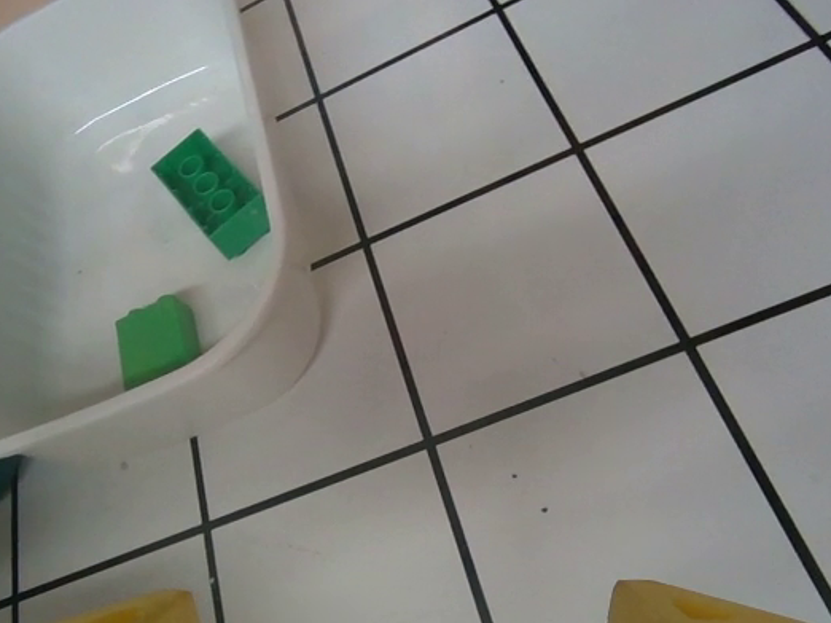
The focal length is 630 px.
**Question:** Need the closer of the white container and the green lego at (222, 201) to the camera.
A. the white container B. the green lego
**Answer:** B

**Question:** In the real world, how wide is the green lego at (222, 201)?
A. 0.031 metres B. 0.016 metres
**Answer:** A

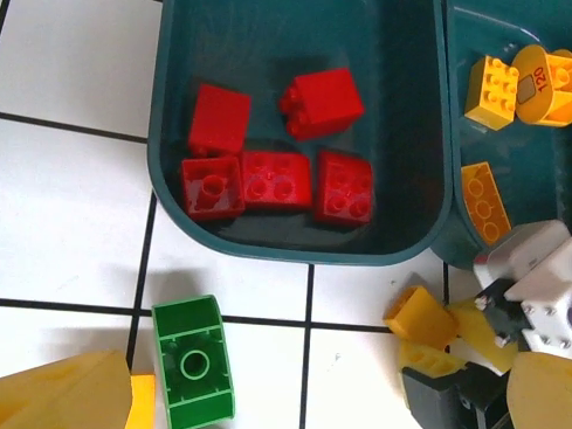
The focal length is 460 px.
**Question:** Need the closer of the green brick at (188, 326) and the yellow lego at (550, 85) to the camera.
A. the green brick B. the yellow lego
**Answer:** A

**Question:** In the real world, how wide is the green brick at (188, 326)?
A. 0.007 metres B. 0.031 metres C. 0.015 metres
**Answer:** B

